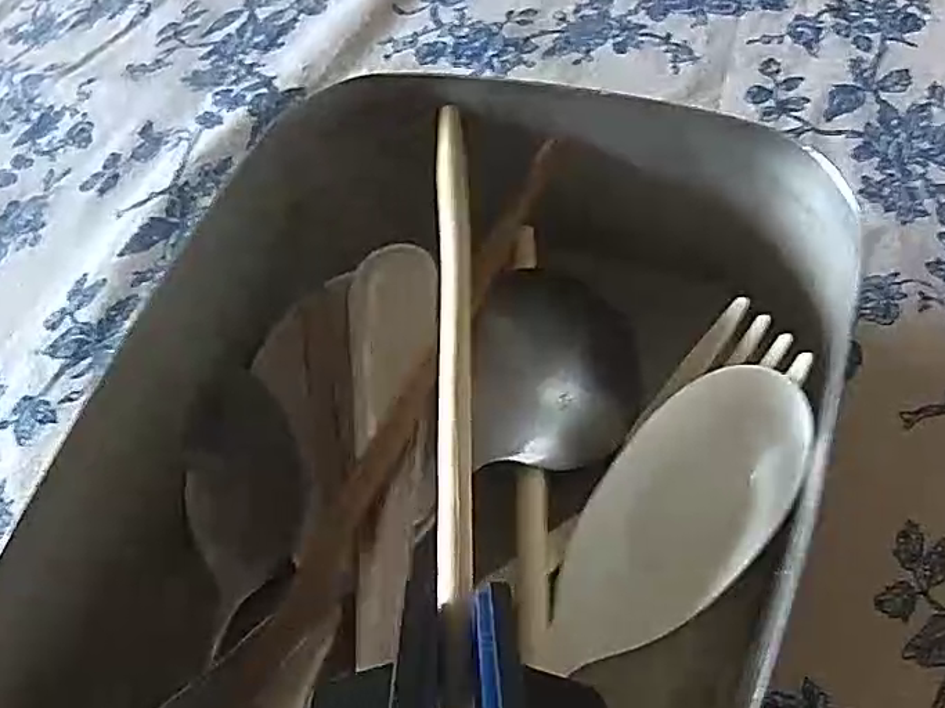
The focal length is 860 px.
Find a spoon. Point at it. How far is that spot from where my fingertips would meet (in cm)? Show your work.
Where the fingertips would meet: pixel (461, 637), depth ~ 12.9 cm
Spoon: pixel (702, 490), depth ~ 14.9 cm
Forward = object depth - fingertip depth = 14.9 - 12.9 = 2.0 cm
Right of the fingertips ~ 4.4 cm
Down from the fingertips ~ -2.1 cm
Total distance = sqrt(forward**2 + right**2 + down**2) = sqrt(2.0**2 + 4.4**2 + (-2.1)**2) = 5.3 cm
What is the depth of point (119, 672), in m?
0.16
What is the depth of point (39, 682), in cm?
13.5
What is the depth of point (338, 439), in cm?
16.3
